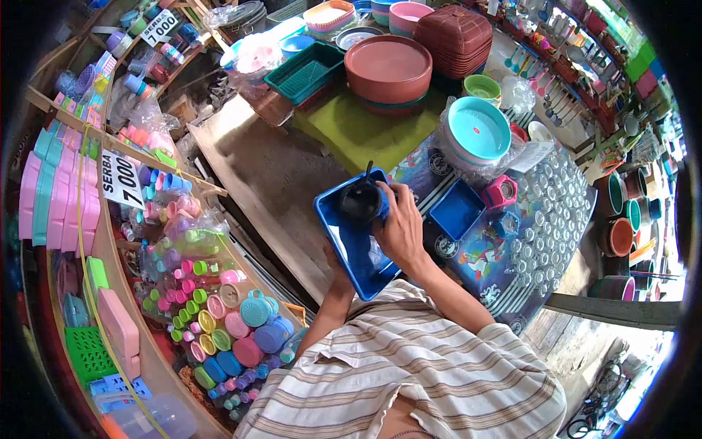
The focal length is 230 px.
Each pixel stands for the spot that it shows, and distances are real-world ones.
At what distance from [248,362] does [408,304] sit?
24.23 inches

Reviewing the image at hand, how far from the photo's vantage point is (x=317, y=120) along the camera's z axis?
1.098 m

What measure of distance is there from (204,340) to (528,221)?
156.2cm

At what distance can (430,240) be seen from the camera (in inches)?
36.67

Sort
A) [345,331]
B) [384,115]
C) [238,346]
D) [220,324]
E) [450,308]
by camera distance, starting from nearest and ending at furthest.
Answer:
[450,308] < [345,331] < [238,346] < [220,324] < [384,115]

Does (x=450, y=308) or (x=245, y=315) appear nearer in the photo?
(x=450, y=308)

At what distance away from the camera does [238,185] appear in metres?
1.516

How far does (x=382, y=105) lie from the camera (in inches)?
41.98

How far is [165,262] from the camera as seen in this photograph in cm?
67.7

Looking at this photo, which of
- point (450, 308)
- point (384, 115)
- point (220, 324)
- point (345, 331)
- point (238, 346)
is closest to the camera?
point (450, 308)

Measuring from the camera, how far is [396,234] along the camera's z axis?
382 mm

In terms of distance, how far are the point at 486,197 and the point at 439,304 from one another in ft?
2.323

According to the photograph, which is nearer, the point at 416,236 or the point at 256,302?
the point at 416,236

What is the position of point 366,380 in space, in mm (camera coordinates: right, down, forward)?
(24, 233, 251)

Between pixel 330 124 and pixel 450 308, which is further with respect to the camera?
pixel 330 124

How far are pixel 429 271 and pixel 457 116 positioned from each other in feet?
2.480

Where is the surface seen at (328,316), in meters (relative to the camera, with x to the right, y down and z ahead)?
(-0.045, 0.216, 0.437)

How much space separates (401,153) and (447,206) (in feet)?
1.061

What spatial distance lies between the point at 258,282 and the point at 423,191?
0.811 metres

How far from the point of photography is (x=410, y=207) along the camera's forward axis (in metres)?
0.391

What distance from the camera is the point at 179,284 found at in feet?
2.315

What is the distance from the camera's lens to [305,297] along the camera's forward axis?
49.28 inches

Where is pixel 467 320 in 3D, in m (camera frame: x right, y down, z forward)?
(0.221, 0.200, 0.344)
